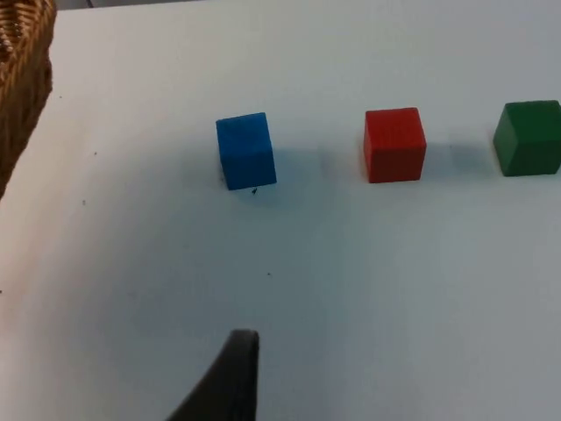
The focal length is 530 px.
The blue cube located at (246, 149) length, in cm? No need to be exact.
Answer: 7 centimeters
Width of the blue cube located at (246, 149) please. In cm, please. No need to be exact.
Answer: 5 centimeters
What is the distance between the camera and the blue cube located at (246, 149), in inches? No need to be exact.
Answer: 19 inches
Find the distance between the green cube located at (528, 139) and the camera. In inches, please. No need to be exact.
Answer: 18 inches
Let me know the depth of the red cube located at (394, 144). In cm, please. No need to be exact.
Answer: 47 centimeters
